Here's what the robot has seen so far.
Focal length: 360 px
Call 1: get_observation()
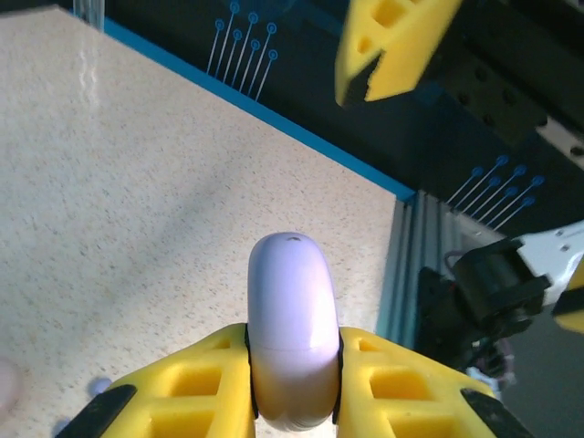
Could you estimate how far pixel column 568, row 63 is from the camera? approx. 133mm
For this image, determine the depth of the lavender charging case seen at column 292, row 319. approx. 72mm
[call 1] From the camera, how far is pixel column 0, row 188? approx. 362mm
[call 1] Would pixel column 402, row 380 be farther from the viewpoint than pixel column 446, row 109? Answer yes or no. no
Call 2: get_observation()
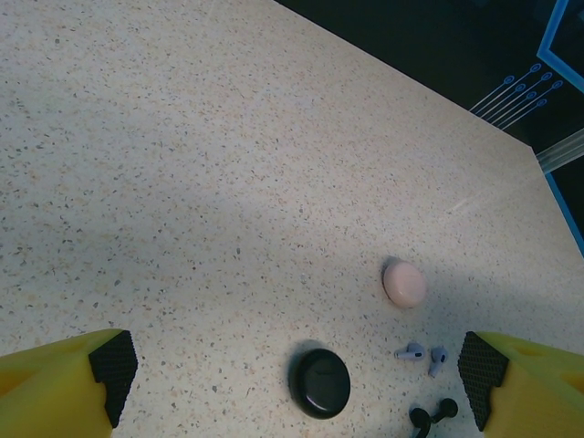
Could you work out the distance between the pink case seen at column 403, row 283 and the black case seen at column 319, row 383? approx. 144mm
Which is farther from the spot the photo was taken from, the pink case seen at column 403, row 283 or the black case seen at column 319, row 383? the pink case
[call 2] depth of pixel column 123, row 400 approx. 87mm
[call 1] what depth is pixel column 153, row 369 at approx. 67mm
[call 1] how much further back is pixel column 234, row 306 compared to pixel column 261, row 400 approx. 303mm
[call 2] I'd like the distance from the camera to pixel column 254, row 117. approx. 380mm
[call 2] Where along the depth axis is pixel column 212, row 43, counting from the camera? approx. 399mm
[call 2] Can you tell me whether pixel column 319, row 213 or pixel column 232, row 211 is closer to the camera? pixel column 232, row 211
